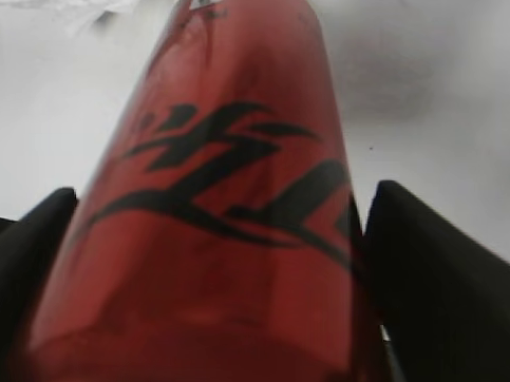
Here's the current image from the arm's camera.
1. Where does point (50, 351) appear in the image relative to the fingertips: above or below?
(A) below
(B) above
(A) below
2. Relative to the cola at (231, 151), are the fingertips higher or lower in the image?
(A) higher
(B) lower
(B) lower
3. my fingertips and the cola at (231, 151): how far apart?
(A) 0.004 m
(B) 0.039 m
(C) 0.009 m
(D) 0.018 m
(B) 0.039 m
